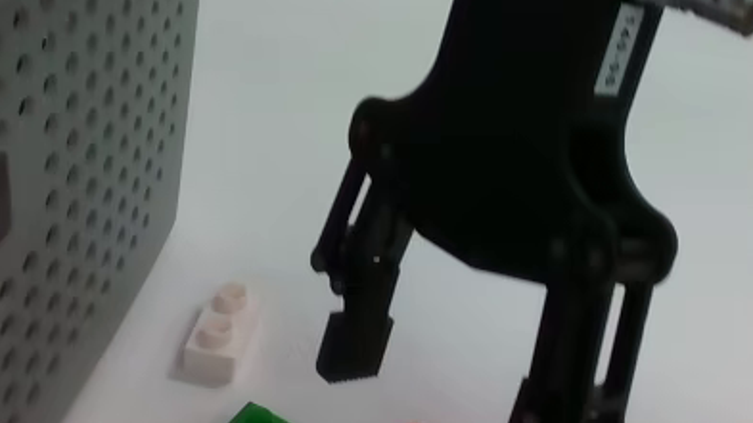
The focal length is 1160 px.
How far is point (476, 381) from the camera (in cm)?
35.7
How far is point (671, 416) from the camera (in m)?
0.36
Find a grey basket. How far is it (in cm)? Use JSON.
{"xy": [31, 77], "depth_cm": 23.8}
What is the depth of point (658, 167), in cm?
47.1
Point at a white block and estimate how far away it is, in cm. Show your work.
Position in the image: (211, 358)
Endpoints: (199, 382), (246, 287)
Apparent span = √((246 − 199)² + (382 − 287)²) = 106 px
Real span ≈ 3.2 cm
Distance = focal length × real span ÷ apparent span = 1160 × 3.2 ÷ 106 = 35.0 cm
